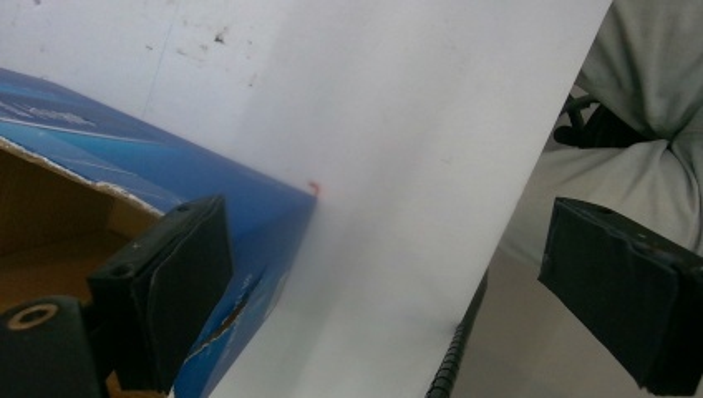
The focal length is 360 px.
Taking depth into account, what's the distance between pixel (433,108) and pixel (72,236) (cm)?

28.2 centimetres

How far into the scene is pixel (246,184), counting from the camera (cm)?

22.6 centimetres

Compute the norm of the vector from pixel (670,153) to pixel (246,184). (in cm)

46.7 centimetres

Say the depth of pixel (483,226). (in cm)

27.2 centimetres

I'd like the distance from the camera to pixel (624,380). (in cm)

92.7 centimetres

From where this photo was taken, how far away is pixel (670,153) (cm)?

40.6 centimetres

